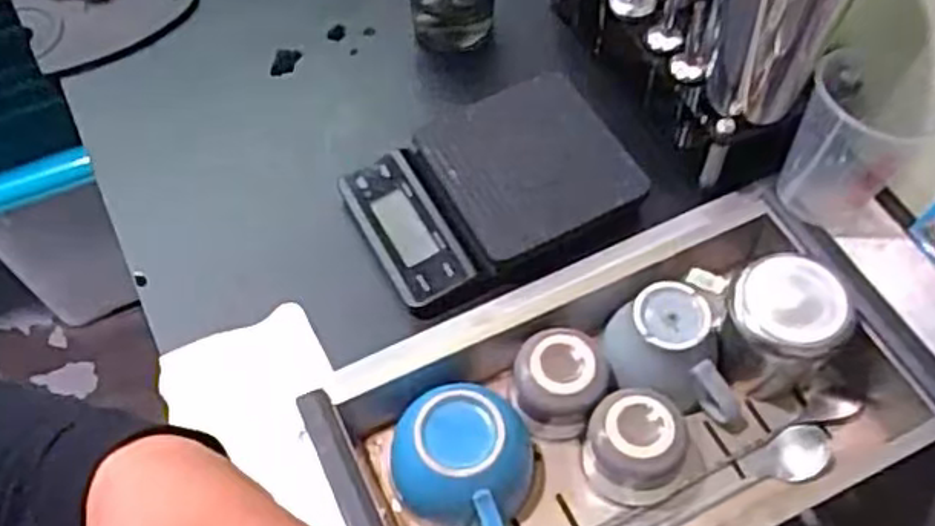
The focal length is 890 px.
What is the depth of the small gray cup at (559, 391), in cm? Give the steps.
Endpoints: (559, 327), (559, 440)
Actual size ≈ 7.5 cm
Apparent size = 440 − 327 = 113 px
Depth = focal length × actual size ÷ apparent size = 890 × 7.5 ÷ 113 = 59.1 cm
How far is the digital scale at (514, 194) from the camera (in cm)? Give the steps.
Endpoints: (377, 261), (606, 125)
Actual size ≈ 19.6 cm
Apparent size = √((606 − 377)² + (261 − 125)²) = 266 px
Depth = focal length × actual size ÷ apparent size = 890 × 19.6 ÷ 266 = 65.6 cm
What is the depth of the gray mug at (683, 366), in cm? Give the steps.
Endpoints: (681, 281), (727, 431)
Actual size ≈ 10.3 cm
Apparent size = √((727 − 681)² + (431 − 281)²) = 157 px
Depth = focal length × actual size ÷ apparent size = 890 × 10.3 ÷ 157 = 58.4 cm
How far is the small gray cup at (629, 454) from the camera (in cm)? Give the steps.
Endpoints: (636, 389), (636, 506)
Actual size ≈ 7.5 cm
Apparent size = 506 − 389 = 117 px
Depth = focal length × actual size ÷ apparent size = 890 × 7.5 ÷ 117 = 57.1 cm
